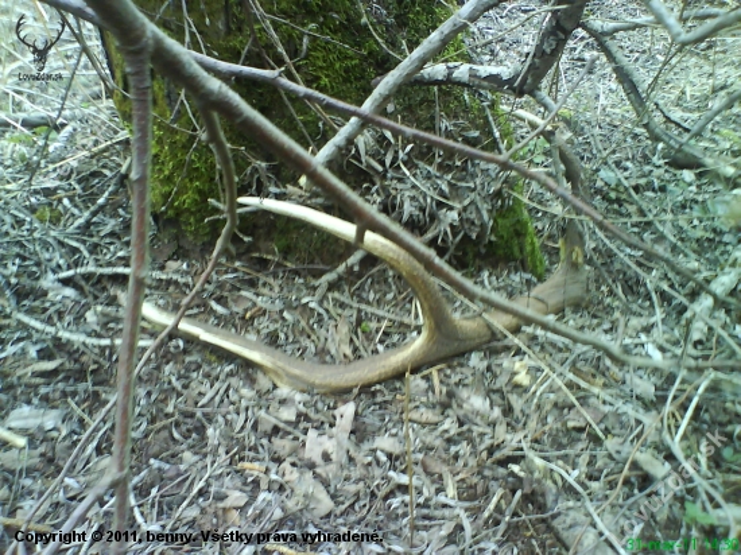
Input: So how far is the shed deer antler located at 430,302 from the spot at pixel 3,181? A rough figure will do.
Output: 650 millimetres or so.
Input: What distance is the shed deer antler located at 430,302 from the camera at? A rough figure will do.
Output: 868 millimetres.
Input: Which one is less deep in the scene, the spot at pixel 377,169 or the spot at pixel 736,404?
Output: It looks like the spot at pixel 736,404 is nearer.
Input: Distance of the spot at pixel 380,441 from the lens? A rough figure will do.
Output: I'd estimate 854 millimetres.
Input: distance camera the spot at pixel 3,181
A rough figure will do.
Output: Estimated at 1038 millimetres.
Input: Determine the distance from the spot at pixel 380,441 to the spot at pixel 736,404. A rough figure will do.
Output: Straight line: 395 millimetres.
